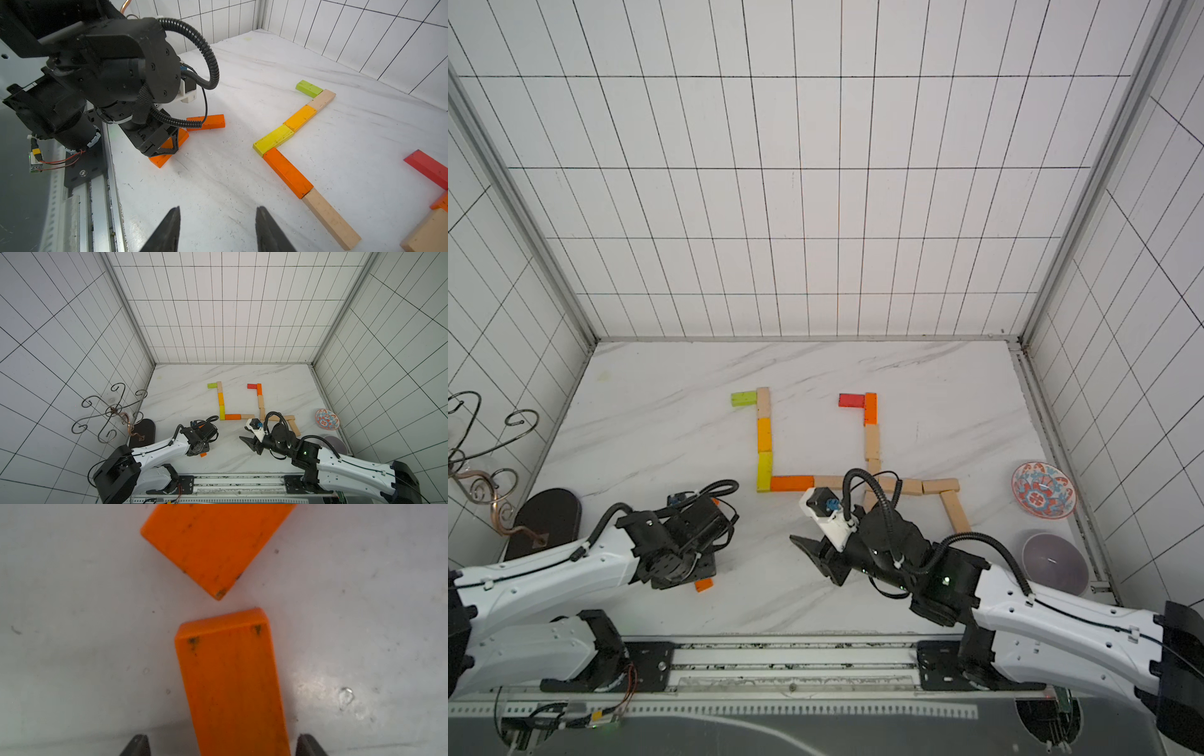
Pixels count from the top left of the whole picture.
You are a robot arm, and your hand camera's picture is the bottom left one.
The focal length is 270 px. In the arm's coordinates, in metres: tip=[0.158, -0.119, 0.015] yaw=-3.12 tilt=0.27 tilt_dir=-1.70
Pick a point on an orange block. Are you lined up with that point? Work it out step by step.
Orange block: at (234, 718)
Spot straight below the gripper: (216, 746)
Offset right in the picture: about 0.005 m
Offset up in the picture: about 0.016 m
Picture right, in the arm's axes = (cos(yaw), sin(yaw)) = (cos(-3.12), sin(-3.12)) = (-1.000, -0.022)
Picture up, in the arm's axes = (-sin(yaw), cos(yaw)) = (0.022, -1.000)
Move = offset right * picture right + offset up * picture up = 0.005 * (-1.000, -0.022) + 0.016 * (0.022, -1.000) = (-0.005, -0.016) m
New position = tip + move = (0.158, -0.119) + (-0.005, -0.016) = (0.153, -0.135) m
Length of the move = sqrt((-0.005)^2 + (-0.016)^2) = 0.017 m
Lined up (within 0.02 m)? 0.017 < 0.02, so yes
